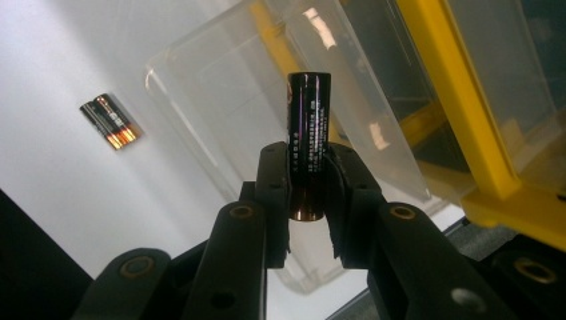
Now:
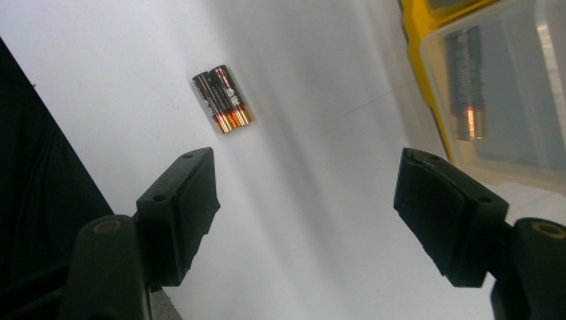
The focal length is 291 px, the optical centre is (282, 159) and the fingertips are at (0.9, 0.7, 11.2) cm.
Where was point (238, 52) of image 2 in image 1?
[118, 80]
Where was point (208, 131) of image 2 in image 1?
[105, 148]
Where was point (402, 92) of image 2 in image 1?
[271, 90]
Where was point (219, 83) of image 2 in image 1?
[103, 109]
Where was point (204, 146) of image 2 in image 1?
[105, 161]
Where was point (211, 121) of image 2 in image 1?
[105, 140]
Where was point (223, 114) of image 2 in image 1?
[112, 133]
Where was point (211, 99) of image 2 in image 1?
[99, 123]
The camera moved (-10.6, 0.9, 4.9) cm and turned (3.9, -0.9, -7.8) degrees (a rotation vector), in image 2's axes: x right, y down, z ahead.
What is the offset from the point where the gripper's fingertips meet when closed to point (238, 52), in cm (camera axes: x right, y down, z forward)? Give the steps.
Same point in image 1: (118, 80)
Lens distortion: small
Without the rotation = (118, 80) rotated by (-3.9, 0.9, 7.8) degrees = (137, 81)
Disparity in x = 137 - 238 = -101 px
Pixels from centre = 137 - 282 = -145 px
Depth = (focal length × move right - pixels from centre × move ahead) / disparity = (291 × (-10.6) - (-145) × 4.9) / (-101) = (-3084.6 - (-710.5)) / (-101) = -2374.1 / (-101) = 23.5 cm
Right of the camera = (x - centre x) × depth / focal length = (238 - 282) × 23.5 / 291 = -3.6 cm
Down from the camera = (y - centre y) × depth / focal length = (52 - 159) × 23.5 / 291 = -8.6 cm
Offset = (right, down, depth) - fingertips = (-3.6, -8.6, 23.5) - (0.9, 0.7, 11.2) = (-4.5, -9.3, 12.3) cm
Would closing now pinch that exact spot? no
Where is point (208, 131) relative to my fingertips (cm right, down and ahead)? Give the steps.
Same point in image 1: (105, 148)
Lens distortion: small
Without the rotation = (105, 148) rotated by (-3.9, 0.9, 7.8) degrees = (113, 144)
Disparity in x = 113 - 208 = -95 px
Pixels from centre = 113 - 282 = -169 px
Depth = (focal length × move right - pixels from centre × move ahead) / disparity = (291 × (-10.6) - (-169) × 4.9) / (-95) = (-3084.6 - (-828.1)) / (-95) = -2256.5 / (-95) = 23.8 cm
Right of the camera = (x - centre x) × depth / focal length = (208 - 282) × 23.8 / 291 = -6.1 cm
Down from the camera = (y - centre y) × depth / focal length = (131 - 159) × 23.8 / 291 = -2.3 cm
Offset = (right, down, depth) - fingertips = (-6.1, -2.3, 23.8) - (0.9, 0.7, 11.2) = (-7.0, -3.0, 12.6) cm
Would closing now pinch that exact spot? no
